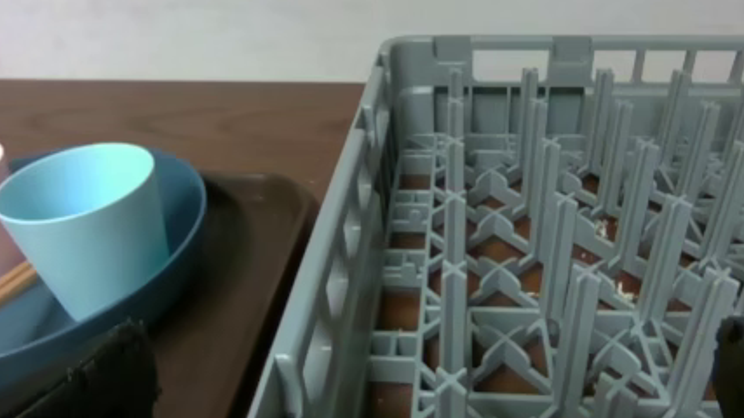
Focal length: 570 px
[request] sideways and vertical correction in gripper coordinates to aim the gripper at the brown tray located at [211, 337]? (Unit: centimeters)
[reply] left 12.0 cm, then down 15.1 cm
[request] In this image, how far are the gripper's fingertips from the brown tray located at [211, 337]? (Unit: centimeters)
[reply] about 26.2 cm
